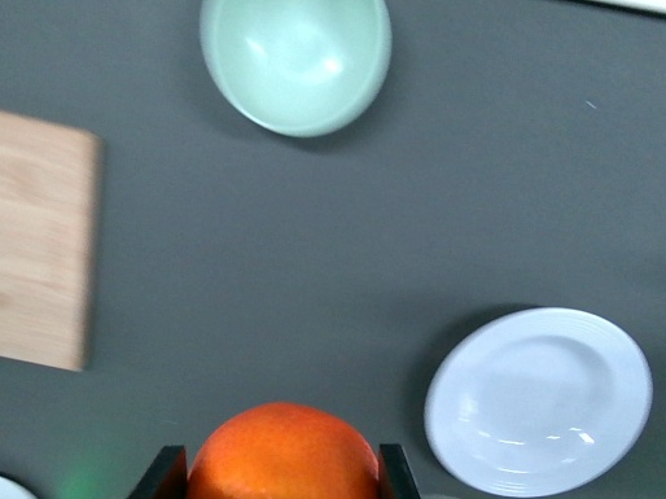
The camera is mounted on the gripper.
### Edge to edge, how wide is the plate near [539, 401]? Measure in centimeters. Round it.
About 23 centimeters.

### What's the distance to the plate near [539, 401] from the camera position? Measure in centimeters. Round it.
About 52 centimeters.

